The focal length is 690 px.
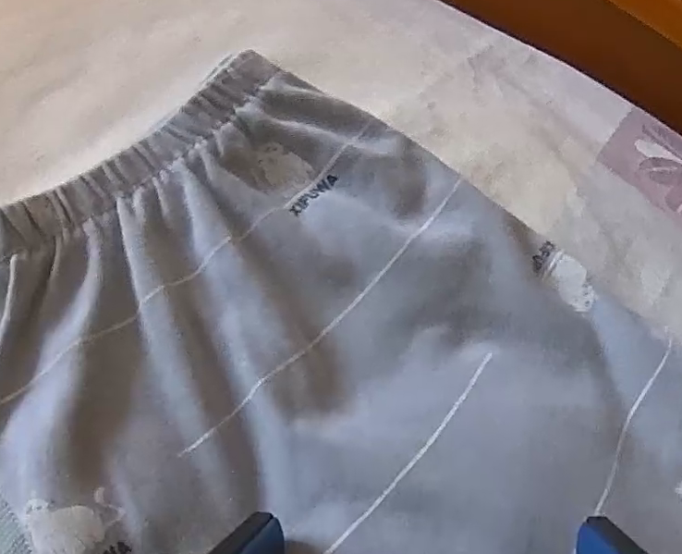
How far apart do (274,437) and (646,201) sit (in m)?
0.24

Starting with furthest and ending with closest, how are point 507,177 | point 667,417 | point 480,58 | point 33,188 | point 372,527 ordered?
point 480,58 → point 507,177 → point 33,188 → point 667,417 → point 372,527

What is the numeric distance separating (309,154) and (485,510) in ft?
0.40

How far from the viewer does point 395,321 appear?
0.20m

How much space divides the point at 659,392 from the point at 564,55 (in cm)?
26.4

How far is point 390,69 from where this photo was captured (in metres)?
0.33

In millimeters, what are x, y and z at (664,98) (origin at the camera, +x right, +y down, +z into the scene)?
(193, -115, 378)

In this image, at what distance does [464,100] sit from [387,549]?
0.759 feet

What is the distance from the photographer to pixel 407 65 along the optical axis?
33.3 centimetres

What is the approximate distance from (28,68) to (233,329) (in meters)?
0.17

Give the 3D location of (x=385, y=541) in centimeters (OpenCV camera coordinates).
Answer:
(1.0, 6.4, 15.7)

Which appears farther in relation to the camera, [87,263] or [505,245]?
[505,245]

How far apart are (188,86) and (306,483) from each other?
0.18m

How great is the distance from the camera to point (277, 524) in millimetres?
136

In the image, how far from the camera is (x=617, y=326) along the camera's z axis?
0.714 feet

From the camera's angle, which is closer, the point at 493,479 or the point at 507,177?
the point at 493,479

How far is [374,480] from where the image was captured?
0.17 m

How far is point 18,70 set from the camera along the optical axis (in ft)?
0.87

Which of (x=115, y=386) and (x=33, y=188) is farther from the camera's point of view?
(x=33, y=188)

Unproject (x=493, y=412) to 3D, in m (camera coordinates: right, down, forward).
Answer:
(0.043, 0.038, 0.188)

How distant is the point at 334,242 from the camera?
208mm

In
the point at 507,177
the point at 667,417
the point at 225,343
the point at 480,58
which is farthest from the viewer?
the point at 480,58

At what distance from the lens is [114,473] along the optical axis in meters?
0.15
